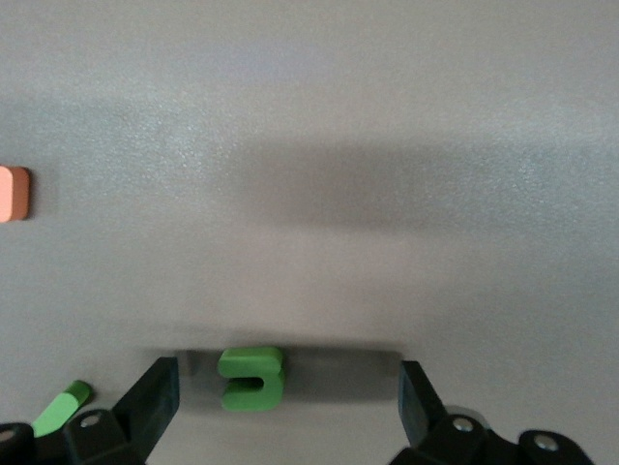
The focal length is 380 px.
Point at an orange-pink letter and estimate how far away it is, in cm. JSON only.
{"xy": [14, 193], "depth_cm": 13.2}
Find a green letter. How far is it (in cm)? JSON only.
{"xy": [250, 376], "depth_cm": 14.2}
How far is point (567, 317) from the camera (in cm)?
14.6
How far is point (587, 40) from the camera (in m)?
0.13
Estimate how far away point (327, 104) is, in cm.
13.1
